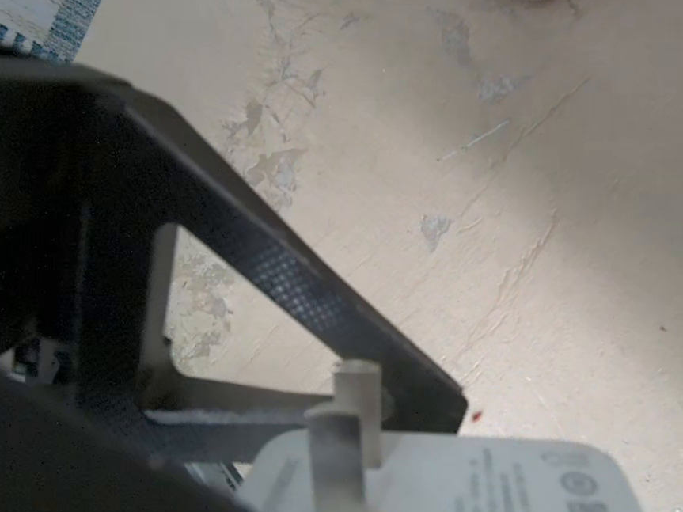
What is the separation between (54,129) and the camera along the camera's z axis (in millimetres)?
98

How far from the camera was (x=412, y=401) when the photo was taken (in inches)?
3.73

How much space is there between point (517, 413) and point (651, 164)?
0.375 ft

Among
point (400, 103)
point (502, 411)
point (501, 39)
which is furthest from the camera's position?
point (400, 103)

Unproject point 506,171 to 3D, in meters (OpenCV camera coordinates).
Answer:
(0.079, -0.037, 0.251)

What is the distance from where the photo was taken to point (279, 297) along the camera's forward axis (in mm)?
96

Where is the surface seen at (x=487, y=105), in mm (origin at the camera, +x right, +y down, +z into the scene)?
(73, -67, 264)

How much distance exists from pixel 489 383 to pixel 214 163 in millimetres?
177

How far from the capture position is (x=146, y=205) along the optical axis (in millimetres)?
99

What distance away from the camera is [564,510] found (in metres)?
0.06

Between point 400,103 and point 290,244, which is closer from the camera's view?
point 290,244

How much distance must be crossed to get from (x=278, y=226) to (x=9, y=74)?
0.04 meters

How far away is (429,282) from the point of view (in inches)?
10.43

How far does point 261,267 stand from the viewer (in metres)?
0.10

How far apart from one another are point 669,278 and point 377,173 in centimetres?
15.6

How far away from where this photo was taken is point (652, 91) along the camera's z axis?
218mm

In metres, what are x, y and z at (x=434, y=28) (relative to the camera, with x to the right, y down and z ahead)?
(0.051, -0.109, 0.293)

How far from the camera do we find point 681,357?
189 mm

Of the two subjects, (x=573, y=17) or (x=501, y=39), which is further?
(x=501, y=39)

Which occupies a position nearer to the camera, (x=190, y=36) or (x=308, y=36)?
(x=308, y=36)

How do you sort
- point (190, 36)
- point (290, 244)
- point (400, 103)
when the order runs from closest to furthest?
point (290, 244), point (400, 103), point (190, 36)

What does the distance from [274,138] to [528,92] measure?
6.29 inches

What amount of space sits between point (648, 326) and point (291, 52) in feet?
0.84
